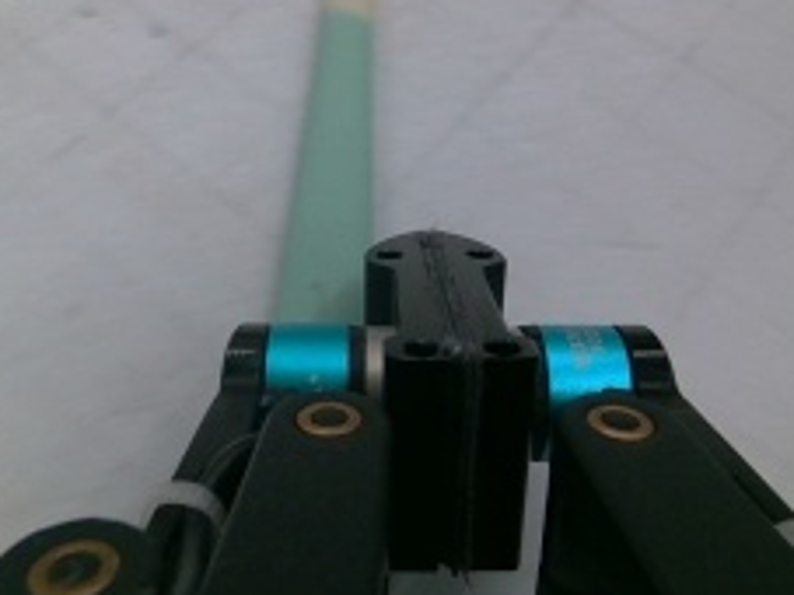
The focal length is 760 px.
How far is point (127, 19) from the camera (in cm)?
14.4
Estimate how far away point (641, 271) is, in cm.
12.2
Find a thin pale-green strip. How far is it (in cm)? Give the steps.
Position in the image: (330, 222)
Edge pixels: (297, 164), (370, 172)
Size in the image = √((370 - 297)² + (172 - 164)²) = 73 px
Actual size ≈ 1.2 cm
Distance from the camera = focal length · actual size / size in the image = 760 · 1.2 / 73 = 12.5 cm
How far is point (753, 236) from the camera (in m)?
0.126
